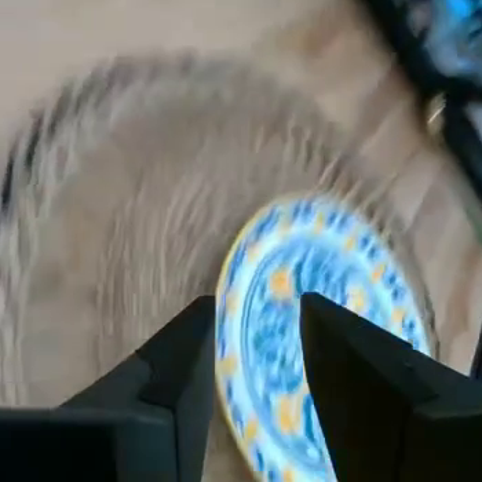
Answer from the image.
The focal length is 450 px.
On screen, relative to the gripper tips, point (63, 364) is lower.
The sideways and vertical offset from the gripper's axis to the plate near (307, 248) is 5 cm to the right and 6 cm down.
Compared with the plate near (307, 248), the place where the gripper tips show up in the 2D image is lower.
